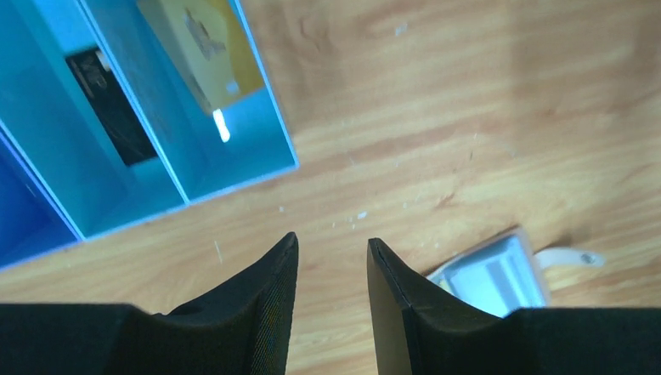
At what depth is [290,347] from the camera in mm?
381

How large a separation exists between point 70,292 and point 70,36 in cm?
22.5

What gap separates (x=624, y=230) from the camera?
13.92 inches

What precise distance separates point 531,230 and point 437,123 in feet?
0.485

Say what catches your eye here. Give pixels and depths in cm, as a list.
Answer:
- gold-tan card [201,46]: 25.8 cm
- blue plastic three-compartment tray [240,178]: 24.0 cm
- thin black card [110,107]: 26.9 cm

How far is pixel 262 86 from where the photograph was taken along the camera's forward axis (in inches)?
10.65

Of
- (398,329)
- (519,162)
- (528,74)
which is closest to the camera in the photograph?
(398,329)

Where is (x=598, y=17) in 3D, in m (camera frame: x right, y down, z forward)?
(0.203, -0.128, 0.274)

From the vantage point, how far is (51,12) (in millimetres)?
245

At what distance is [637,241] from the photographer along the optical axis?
360 mm

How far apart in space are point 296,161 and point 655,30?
298 mm

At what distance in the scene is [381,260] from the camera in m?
0.110

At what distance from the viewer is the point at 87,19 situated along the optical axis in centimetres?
18.9

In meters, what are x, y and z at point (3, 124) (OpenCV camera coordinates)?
(-0.186, -0.036, 0.209)

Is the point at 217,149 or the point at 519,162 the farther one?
the point at 519,162

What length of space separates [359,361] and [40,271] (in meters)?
0.321

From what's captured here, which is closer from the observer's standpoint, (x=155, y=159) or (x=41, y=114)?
(x=41, y=114)

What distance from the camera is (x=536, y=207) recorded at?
33.6 centimetres
